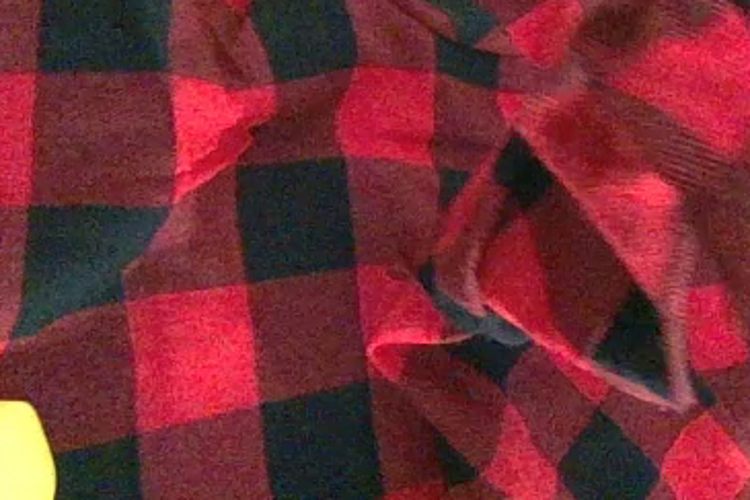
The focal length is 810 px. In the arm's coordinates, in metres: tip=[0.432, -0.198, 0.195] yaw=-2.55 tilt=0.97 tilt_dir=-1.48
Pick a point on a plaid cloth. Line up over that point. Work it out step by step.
Plaid cloth: pixel (362, 229)
Going straight down, the gripper lands at: (112, 441)
Gap right in the image ~ 0.077 m
Gap up in the image ~ 0.075 m
Image right, in the arm's axes = (cos(yaw), sin(yaw)) = (cos(-2.55), sin(-2.55)) = (-0.830, -0.558)
Image up, in the arm's axes = (-sin(yaw), cos(yaw)) = (0.558, -0.830)
Move = gap right * image right + gap up * image up = 0.077 * (-0.830, -0.558) + 0.075 * (0.558, -0.830) = (-0.022, -0.105) m
Goal = tip + move = (0.432, -0.198) + (-0.022, -0.105) = (0.410, -0.303) m
Distance to move = sqrt((-0.022)**2 + (-0.105)**2) = 0.107 m
Lined up to begin with (within 0.02 m)? 0.107 >= 0.02, so no
